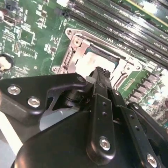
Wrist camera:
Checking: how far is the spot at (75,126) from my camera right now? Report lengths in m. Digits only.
0.073
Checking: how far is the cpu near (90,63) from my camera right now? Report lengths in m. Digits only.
0.171
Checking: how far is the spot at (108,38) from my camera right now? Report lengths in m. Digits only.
0.155
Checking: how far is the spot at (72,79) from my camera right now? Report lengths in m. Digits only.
0.104
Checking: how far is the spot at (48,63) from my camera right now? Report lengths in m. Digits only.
0.188
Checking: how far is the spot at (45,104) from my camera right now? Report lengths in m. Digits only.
0.073
